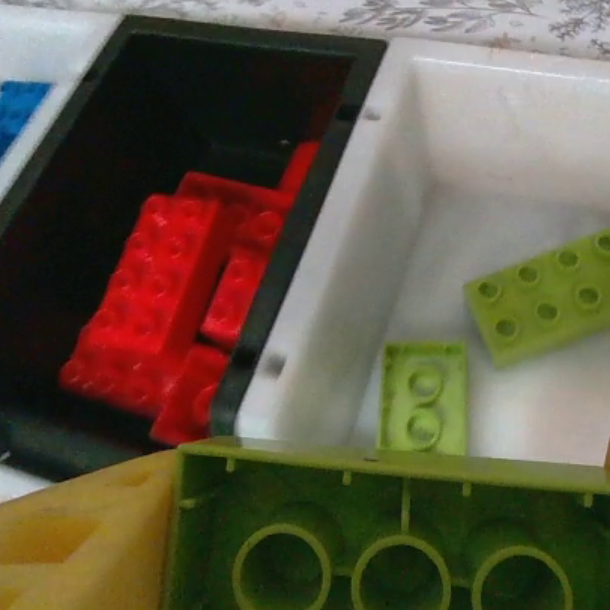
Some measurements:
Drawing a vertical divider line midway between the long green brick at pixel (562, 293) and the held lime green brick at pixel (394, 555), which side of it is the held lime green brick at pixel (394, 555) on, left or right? left
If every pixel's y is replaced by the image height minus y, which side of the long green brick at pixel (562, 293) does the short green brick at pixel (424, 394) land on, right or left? left
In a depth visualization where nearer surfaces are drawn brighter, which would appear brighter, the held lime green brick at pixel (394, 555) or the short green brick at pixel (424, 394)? the held lime green brick
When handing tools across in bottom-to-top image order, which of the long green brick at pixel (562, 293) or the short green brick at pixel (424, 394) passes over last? the long green brick
